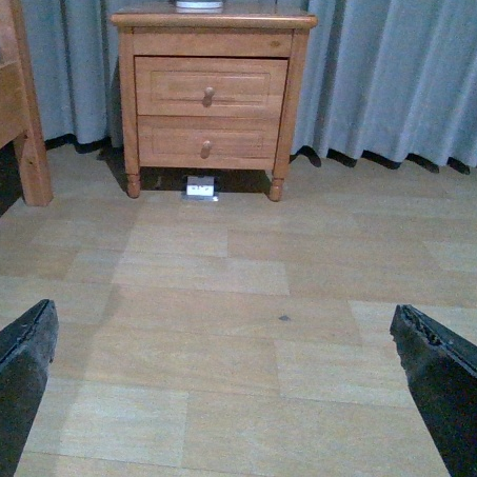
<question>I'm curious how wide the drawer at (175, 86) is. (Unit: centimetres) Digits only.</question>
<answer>14.0</answer>
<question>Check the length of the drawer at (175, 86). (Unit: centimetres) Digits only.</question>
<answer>37.4</answer>
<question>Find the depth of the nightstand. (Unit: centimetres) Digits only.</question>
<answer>105.8</answer>
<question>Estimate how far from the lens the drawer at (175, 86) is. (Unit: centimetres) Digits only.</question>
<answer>107.3</answer>
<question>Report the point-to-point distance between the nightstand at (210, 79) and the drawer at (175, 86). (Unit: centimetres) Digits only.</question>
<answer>9.0</answer>
